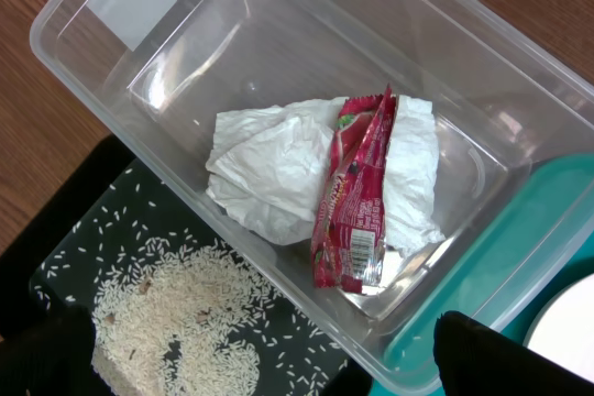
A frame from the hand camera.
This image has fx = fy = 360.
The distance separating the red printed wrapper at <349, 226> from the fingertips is 0.16 m.
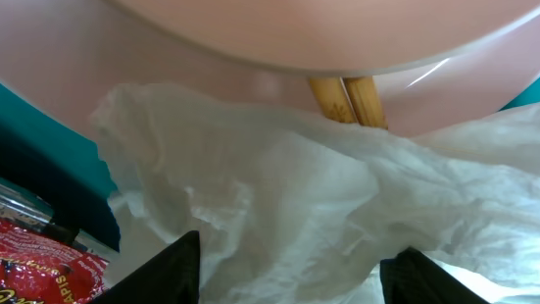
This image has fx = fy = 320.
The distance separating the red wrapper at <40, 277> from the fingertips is 0.11 m.
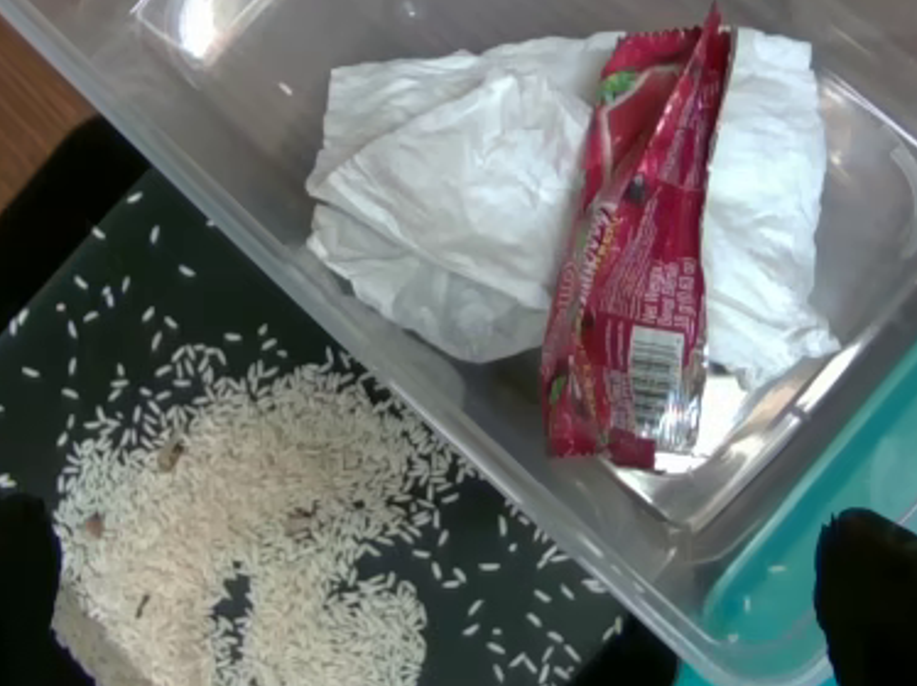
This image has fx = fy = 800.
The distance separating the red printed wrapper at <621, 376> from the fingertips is 0.15 m.
